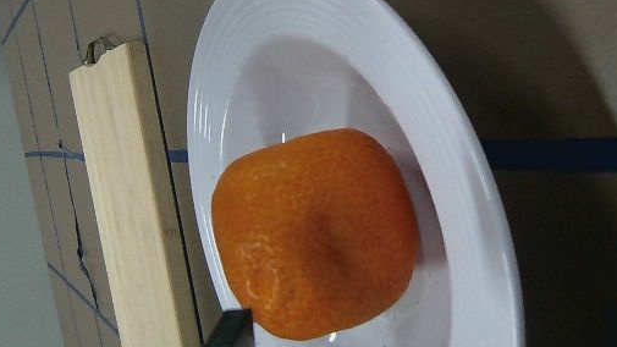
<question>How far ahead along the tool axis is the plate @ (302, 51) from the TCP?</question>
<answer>2.8 inches.</answer>
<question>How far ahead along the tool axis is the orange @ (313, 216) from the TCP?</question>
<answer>0.7 inches.</answer>
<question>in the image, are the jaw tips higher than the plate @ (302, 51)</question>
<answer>No.</answer>
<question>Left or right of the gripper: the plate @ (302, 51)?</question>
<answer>Left.</answer>
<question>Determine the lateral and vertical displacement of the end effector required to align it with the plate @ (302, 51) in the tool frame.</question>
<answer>Left by 1.7 inches, up by 2.9 inches.</answer>
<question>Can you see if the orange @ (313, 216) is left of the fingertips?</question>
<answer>Yes.</answer>
